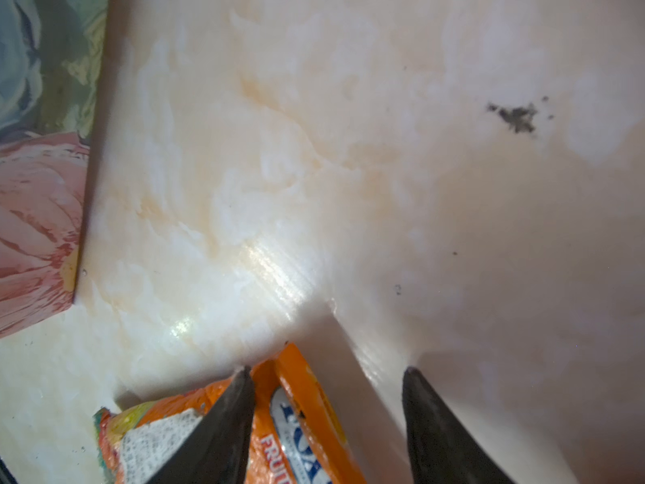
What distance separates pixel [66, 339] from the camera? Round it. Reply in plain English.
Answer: From the viewpoint of this photo, pixel [66, 339] is 17 centimeters away.
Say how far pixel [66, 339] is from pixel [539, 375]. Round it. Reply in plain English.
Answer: Pixel [66, 339] and pixel [539, 375] are 24 centimeters apart.
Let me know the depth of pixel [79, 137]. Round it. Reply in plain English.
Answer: The distance from the camera to pixel [79, 137] is 11 centimeters.
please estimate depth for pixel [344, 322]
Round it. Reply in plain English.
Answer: From the lens, pixel [344, 322] is about 10 centimeters away.
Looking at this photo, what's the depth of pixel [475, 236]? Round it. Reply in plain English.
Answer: The depth of pixel [475, 236] is 8 centimeters.
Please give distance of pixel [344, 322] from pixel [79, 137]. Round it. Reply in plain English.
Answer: The distance separating pixel [344, 322] and pixel [79, 137] is roughly 13 centimeters.
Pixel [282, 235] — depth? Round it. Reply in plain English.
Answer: The picture puts pixel [282, 235] at a depth of 11 centimeters.
